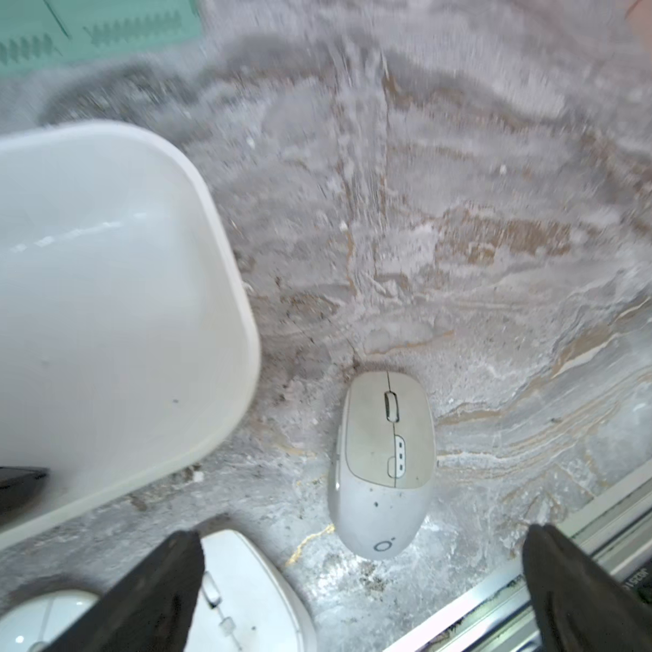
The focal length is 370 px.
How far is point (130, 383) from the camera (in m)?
0.223
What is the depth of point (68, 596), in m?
0.201
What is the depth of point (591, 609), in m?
0.068
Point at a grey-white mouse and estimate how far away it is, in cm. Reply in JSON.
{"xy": [381, 487], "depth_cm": 20.7}
